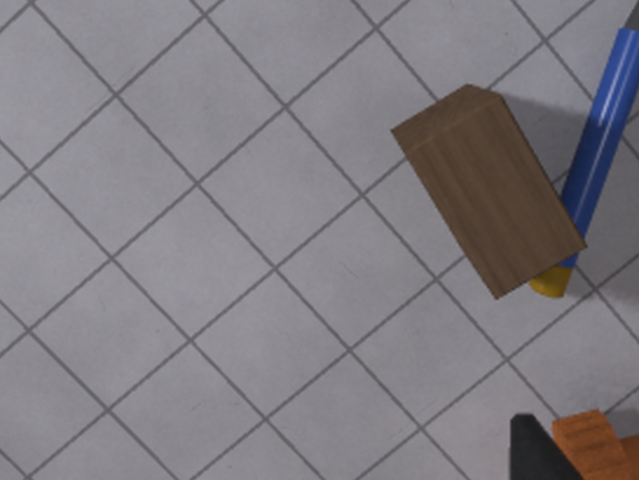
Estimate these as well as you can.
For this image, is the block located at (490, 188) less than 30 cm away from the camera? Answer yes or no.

Yes.

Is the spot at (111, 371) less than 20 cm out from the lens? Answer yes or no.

No.

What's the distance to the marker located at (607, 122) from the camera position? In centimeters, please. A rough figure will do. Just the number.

24

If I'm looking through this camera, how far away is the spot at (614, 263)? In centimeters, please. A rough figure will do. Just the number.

27

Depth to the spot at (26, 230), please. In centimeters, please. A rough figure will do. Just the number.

26

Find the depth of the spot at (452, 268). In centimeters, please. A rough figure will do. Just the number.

27

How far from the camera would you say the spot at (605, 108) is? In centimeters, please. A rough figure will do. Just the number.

24

